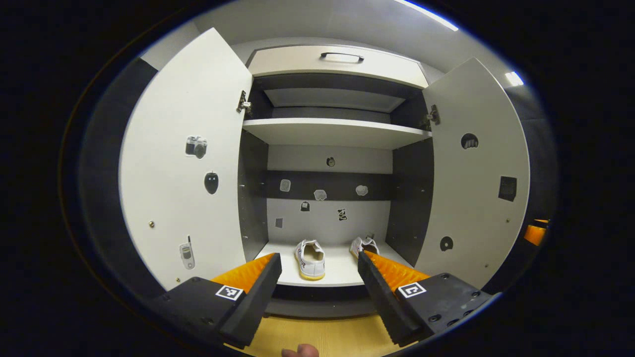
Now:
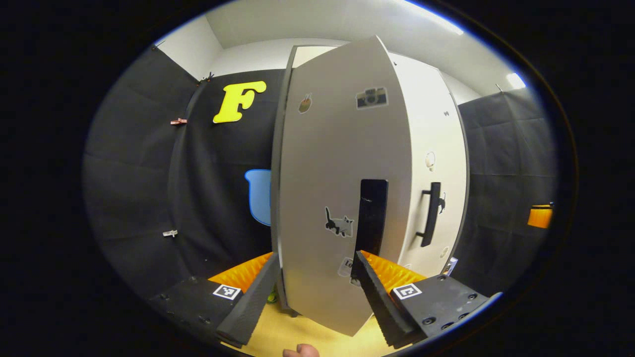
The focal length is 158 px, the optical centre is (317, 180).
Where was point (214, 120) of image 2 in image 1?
hidden
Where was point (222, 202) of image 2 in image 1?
hidden
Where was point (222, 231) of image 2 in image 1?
hidden
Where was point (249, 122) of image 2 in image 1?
hidden
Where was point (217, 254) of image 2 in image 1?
hidden
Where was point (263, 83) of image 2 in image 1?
hidden
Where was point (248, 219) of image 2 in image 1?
hidden
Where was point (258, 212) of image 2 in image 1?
hidden
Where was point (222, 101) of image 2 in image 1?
hidden
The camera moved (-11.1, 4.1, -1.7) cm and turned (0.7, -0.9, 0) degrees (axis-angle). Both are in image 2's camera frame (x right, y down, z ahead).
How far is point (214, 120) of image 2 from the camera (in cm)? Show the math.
Match in image 1: hidden, so can't triangulate
Depth ≈ 69.1 cm
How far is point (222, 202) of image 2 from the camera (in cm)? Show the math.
Match in image 1: hidden, so can't triangulate
Depth ≈ 70.9 cm
